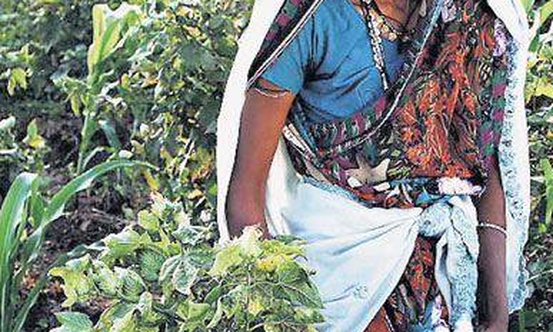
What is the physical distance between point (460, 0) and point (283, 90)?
358mm

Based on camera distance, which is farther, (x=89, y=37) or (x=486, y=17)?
(x=89, y=37)

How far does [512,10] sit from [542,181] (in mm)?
1162

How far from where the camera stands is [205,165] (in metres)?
3.42

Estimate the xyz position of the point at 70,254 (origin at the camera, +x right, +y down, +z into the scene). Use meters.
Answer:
(-0.57, 0.24, 3.61)

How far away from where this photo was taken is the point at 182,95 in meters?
3.41

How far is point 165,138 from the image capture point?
3454 millimetres

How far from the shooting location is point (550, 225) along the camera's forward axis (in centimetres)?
341

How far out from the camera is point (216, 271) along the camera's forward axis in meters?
1.75

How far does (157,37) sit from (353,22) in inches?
52.3

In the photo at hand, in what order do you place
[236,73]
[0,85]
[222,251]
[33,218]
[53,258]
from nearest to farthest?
[222,251] < [236,73] < [33,218] < [53,258] < [0,85]

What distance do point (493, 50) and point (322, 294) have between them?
1.71ft

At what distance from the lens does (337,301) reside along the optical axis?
2.17 metres

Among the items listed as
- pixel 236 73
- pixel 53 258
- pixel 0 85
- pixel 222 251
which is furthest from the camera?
pixel 0 85

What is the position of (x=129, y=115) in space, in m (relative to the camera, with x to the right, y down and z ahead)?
(-0.52, -0.18, 4.63)

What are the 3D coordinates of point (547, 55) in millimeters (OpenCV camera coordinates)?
(677, -276, 3230)

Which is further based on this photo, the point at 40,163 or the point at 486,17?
the point at 40,163

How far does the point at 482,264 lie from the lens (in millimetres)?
2311

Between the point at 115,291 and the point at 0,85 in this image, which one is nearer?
the point at 115,291

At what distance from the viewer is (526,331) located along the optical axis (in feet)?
9.25

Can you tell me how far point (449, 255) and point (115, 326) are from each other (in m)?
0.65

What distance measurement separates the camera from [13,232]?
3231mm

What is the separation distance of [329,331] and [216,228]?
0.99 meters
